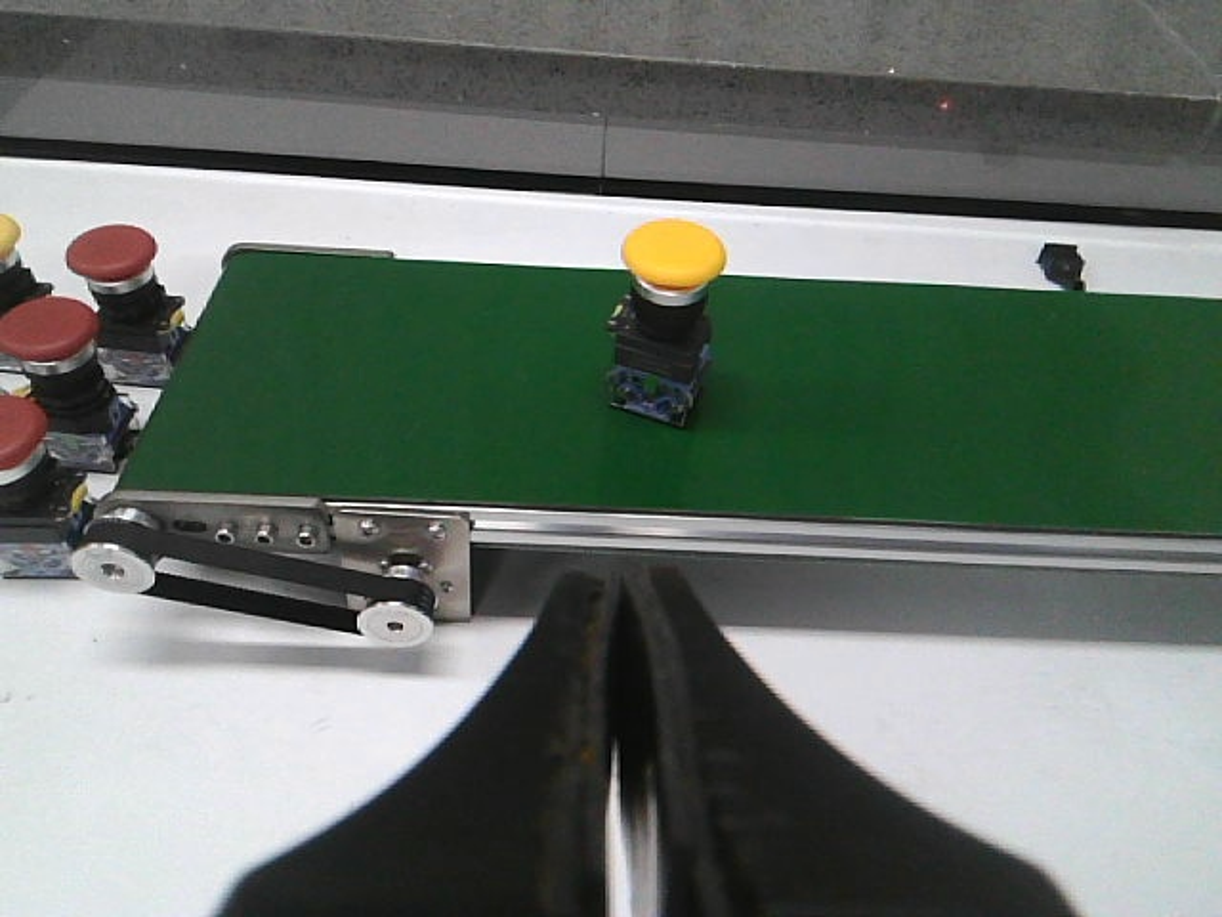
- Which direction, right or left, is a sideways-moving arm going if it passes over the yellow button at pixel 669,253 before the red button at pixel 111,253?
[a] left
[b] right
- a
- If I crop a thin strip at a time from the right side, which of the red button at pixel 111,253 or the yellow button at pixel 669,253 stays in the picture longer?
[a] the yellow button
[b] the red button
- b
